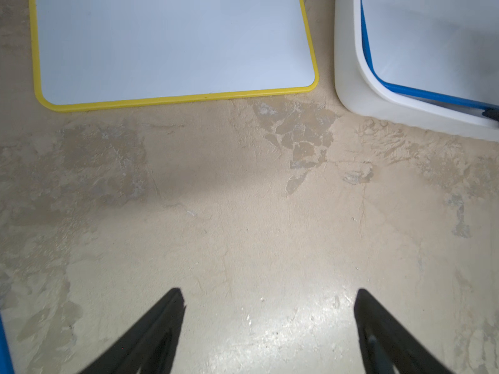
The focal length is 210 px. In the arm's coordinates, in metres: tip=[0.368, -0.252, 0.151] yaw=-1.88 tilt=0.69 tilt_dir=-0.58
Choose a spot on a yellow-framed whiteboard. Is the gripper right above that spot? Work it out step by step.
Yellow-framed whiteboard: pixel (175, 49)
Going straight down, the gripper lands at: (245, 257)
Gap right in the image ≈ -0.083 m
Gap up in the image ≈ 0.215 m
Image right, in the arm's axes = (cos(yaw), sin(yaw)) = (cos(-1.88), sin(-1.88)) = (-0.304, -0.953)
Image up, in the arm's axes = (-sin(yaw), cos(yaw)) = (0.953, -0.304)
Move = gap right × image right + gap up × image up = -0.083 × (-0.304, -0.953) + 0.215 × (0.953, -0.304) = (0.230, 0.014) m
Target = tip + move = (0.368, -0.252) + (0.230, 0.014) = (0.598, -0.238) m
Length of the move = √(0.230² + 0.014²) = 0.230 m
Lined up (within 0.02 m)? 0.230 ≥ 0.02, so no
